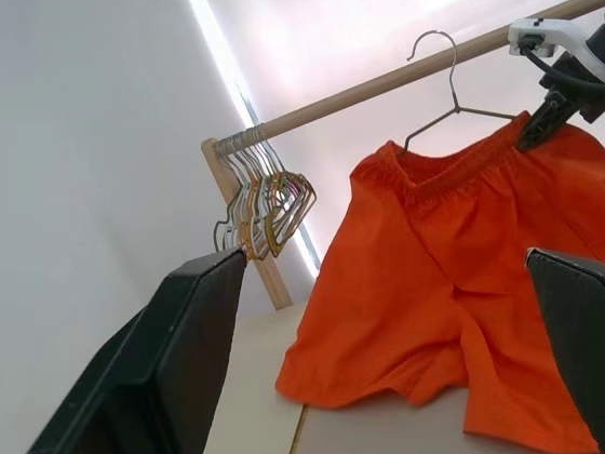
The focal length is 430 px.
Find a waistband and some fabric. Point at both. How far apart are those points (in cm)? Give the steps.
Waistband: pixel (447, 172), depth ≈ 45.3 cm
Fabric: pixel (424, 304), depth ≈ 45.9 cm
Gap across the image ≈ 14.3 cm
Depth gap = 45.9 − 45.3 = 0.6 cm
Straight-line distance = √(gap across the image² + depth gap²) = √(14.3² + 0.6²) = 14.3 cm
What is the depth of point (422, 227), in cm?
46.8
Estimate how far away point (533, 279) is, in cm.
10.6
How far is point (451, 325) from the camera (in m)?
0.44
